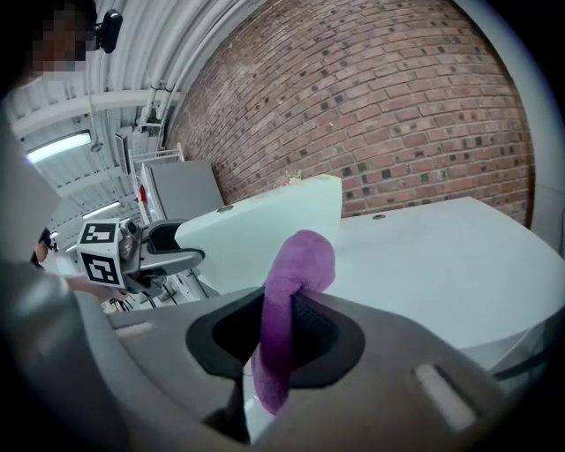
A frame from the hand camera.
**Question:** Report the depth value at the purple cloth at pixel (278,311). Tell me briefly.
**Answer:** The range from the camera to the purple cloth at pixel (278,311) is 8.4 cm.

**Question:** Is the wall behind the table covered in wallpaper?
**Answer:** No, the wall is bare brick.

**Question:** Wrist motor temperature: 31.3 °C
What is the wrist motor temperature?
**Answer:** 31.3 °C

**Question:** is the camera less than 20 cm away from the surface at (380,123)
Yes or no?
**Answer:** No.

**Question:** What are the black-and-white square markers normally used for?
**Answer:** Visual position tracking by cameras

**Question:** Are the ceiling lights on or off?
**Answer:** They are on.

